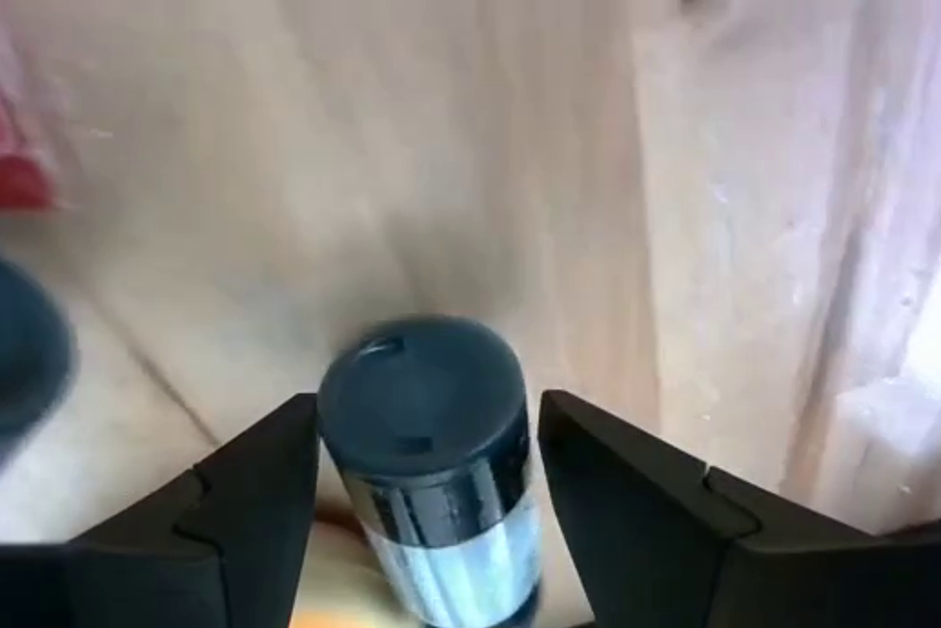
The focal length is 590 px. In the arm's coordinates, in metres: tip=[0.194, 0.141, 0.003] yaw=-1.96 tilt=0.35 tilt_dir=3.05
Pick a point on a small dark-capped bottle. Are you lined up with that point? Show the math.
Small dark-capped bottle: pixel (426, 474)
Where the gripper would land: (443, 421)
Gap right in the picture ≈ -0.006 m
Gap up in the picture ≈ 0.010 m (measured in the arm's xy plane; from this camera angle, the point appears below the landing spot)
Picture right, in the arm's axes = (cos(yaw), sin(yaw)) = (cos(-1.96), sin(-1.96)) = (-0.379, -0.925)
Picture up, in the arm's axes = (-sin(yaw), cos(yaw)) = (0.925, -0.379)
Move = gap right * picture right + gap up * picture up = -0.006 * (-0.379, -0.925) + 0.010 * (0.925, -0.379) = (0.012, 0.002) m
Target = tip + move = (0.194, 0.141) + (0.012, 0.002) = (0.206, 0.143) m
Length of the move = sqrt(0.012^2 + 0.002^2) = 0.012 m
Lined up (within 0.02 m)? 0.012 < 0.02, so yes
